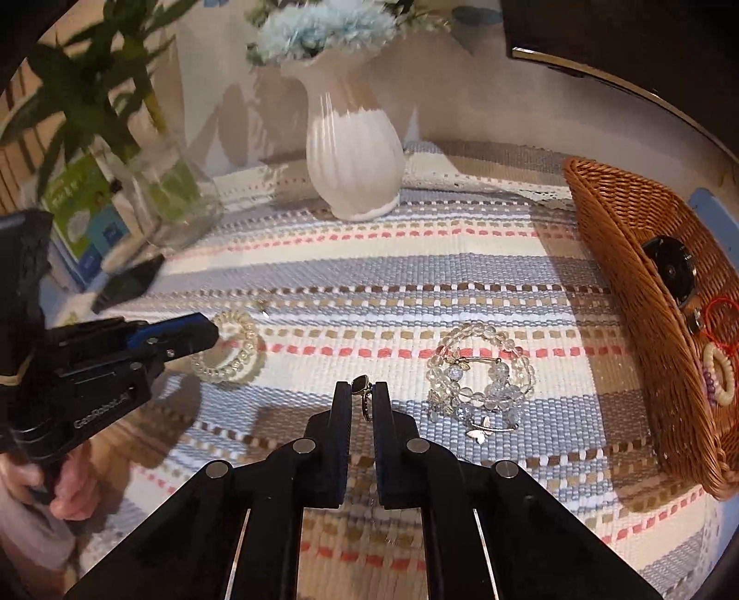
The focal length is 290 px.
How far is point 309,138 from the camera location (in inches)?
8.66

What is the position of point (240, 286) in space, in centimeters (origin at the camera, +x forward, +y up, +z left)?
(25.1, 2.7, 11.6)

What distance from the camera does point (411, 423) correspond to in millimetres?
93

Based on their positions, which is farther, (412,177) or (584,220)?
(412,177)

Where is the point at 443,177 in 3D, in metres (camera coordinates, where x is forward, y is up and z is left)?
(0.290, 0.159, -0.090)

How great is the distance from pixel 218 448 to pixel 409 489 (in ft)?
0.474

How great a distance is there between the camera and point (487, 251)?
219mm

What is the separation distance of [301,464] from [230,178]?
0.428 meters

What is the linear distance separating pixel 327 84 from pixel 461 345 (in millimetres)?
225

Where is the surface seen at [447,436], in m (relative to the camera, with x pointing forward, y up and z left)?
(0.138, -0.065, -0.044)

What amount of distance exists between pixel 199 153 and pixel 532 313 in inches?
19.98

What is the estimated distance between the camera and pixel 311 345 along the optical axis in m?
0.194

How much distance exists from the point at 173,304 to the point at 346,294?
20.0 centimetres

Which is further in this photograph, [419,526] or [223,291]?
[223,291]

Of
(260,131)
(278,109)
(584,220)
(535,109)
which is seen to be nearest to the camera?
(584,220)

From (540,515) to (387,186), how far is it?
265 millimetres

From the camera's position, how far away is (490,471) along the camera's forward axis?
0.065 meters

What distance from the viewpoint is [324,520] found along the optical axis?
120 millimetres

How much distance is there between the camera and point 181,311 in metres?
0.249

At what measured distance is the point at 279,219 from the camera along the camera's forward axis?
0.316 meters

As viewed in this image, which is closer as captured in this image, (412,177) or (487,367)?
(487,367)

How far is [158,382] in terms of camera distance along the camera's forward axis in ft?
0.644

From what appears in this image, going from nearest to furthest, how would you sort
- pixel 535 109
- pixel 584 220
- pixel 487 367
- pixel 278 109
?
pixel 487 367, pixel 584 220, pixel 535 109, pixel 278 109
